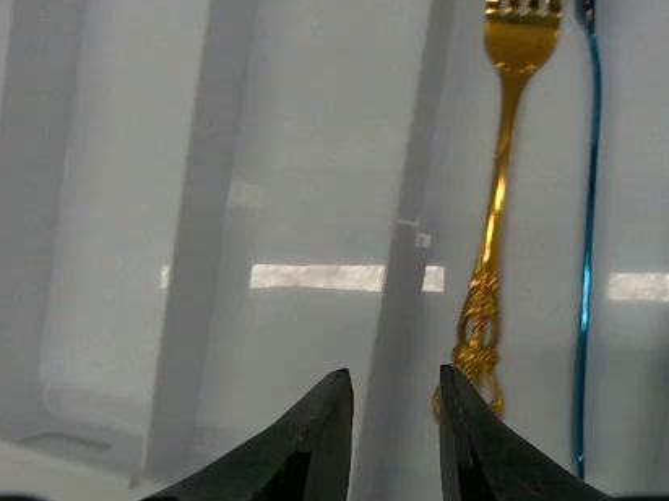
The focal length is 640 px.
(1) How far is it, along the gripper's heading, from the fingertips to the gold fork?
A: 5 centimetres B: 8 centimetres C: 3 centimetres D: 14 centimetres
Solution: D: 14 centimetres
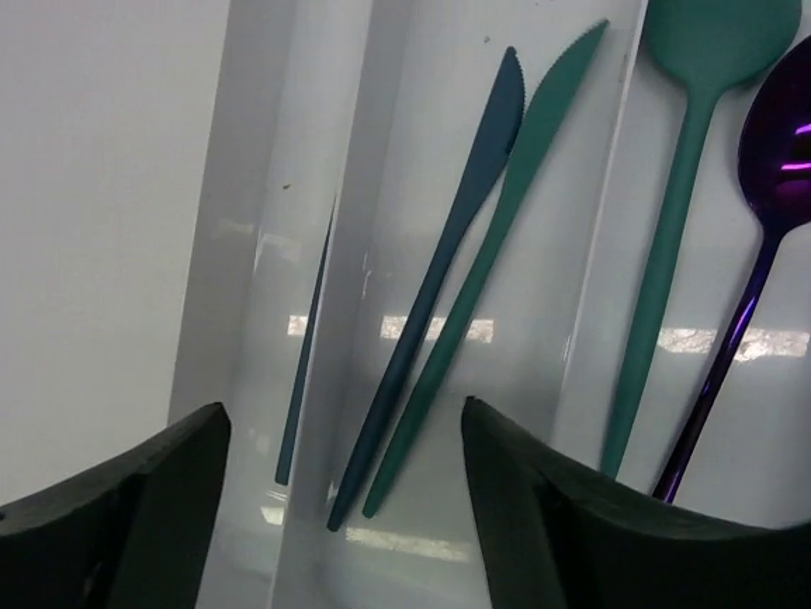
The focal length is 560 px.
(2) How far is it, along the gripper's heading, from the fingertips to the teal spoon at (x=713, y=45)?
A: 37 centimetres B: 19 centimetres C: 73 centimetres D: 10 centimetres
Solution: D: 10 centimetres
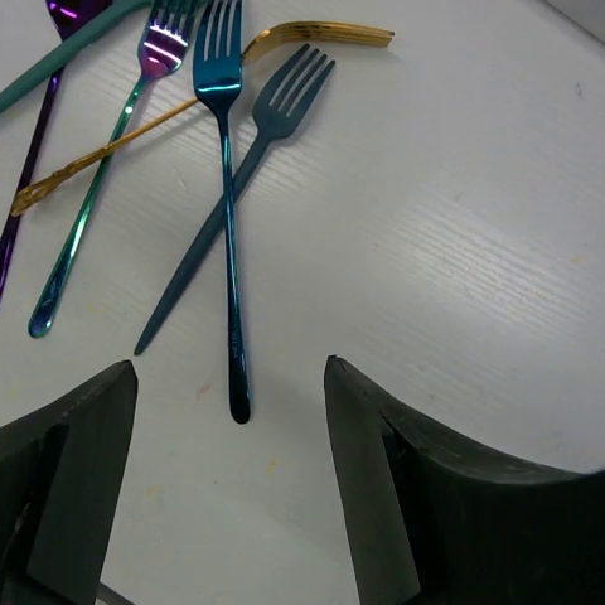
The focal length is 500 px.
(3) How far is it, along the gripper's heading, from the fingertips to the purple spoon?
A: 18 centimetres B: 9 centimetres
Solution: A: 18 centimetres
